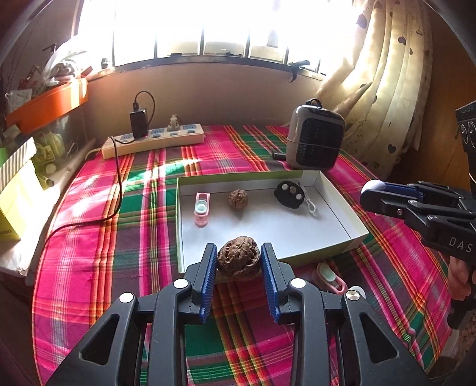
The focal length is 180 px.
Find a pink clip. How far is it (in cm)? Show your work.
Pixel: (202, 201)
Endpoints: (200, 227), (202, 192)
Apparent size = sqrt((202 - 200)^2 + (227 - 192)^2) = 35 px
Actual size: about 4.8 cm
Distance from the camera = focal length * actual size / apparent size = 180 * 4.8 / 35 = 24.7 cm
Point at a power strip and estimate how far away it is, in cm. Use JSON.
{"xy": [189, 134], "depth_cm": 39.3}
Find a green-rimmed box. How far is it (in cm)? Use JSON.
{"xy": [301, 237], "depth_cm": 23.4}
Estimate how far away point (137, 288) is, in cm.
16.1
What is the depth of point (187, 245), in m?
0.208
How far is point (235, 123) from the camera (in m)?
0.569
